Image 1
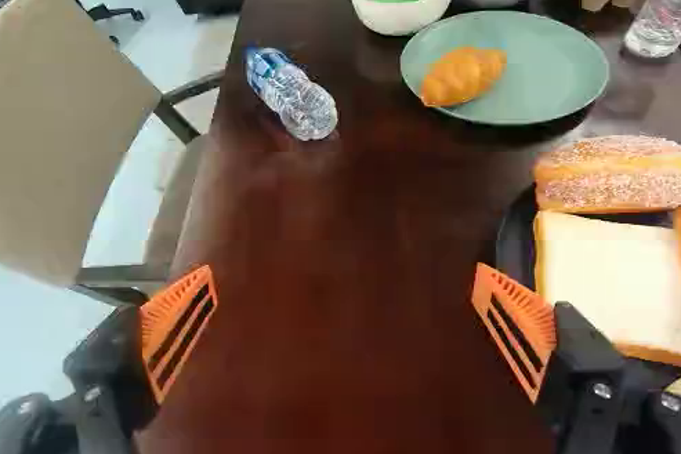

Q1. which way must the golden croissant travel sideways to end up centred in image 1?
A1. left

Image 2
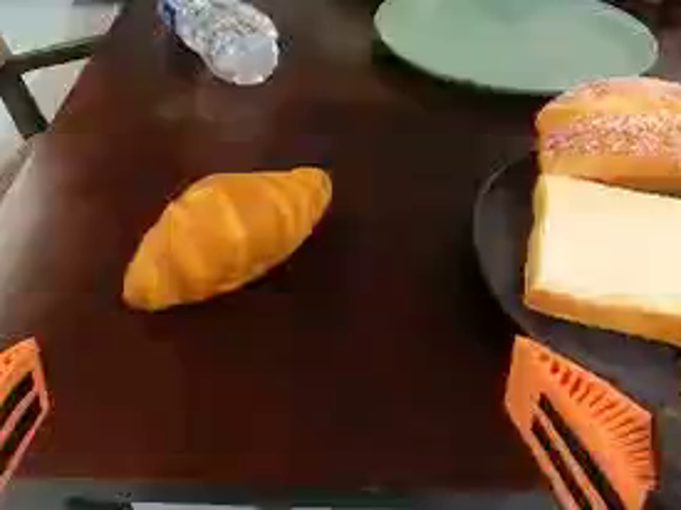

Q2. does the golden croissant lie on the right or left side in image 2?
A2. left

